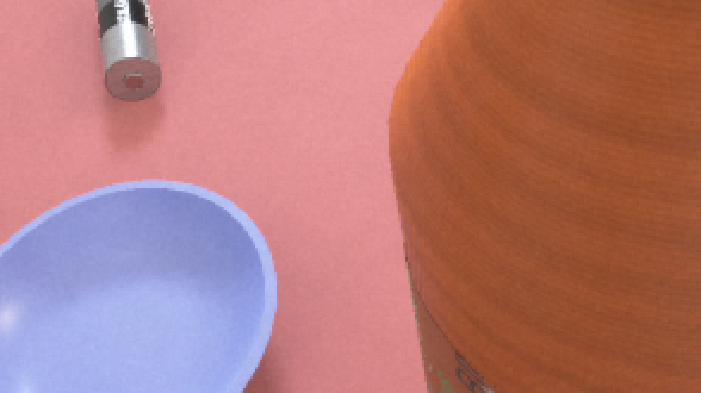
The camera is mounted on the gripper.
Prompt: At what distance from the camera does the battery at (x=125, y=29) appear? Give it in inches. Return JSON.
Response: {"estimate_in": 12}

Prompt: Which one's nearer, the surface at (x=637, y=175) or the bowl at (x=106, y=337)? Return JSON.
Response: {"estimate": "surface at (x=637, y=175)"}

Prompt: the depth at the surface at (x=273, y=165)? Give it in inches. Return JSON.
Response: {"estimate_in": 11}

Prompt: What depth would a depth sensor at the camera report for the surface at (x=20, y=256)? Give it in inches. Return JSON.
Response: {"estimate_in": 10}

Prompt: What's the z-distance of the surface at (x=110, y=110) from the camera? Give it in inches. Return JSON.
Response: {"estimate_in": 12}

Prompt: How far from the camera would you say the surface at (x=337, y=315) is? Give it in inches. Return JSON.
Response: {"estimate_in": 9}

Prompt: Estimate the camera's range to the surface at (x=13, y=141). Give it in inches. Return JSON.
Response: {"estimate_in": 12}

